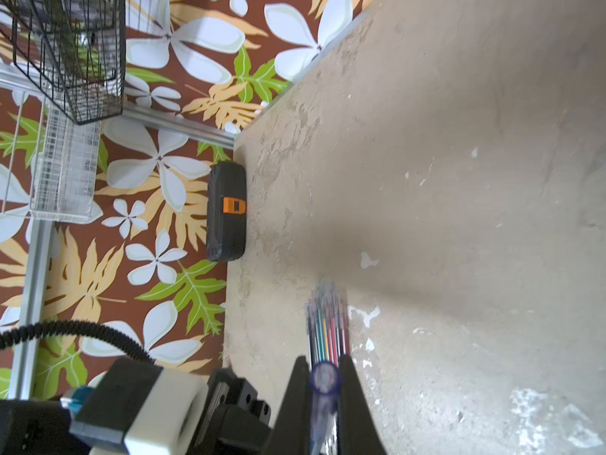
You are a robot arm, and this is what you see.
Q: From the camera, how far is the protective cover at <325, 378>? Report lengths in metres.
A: Maybe 0.080 metres.
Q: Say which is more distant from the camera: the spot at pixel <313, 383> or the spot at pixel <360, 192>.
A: The spot at pixel <360, 192> is more distant.
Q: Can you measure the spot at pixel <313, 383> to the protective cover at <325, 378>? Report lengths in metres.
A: 0.004 metres
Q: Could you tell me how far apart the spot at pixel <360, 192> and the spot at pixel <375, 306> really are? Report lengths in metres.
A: Just about 0.142 metres.
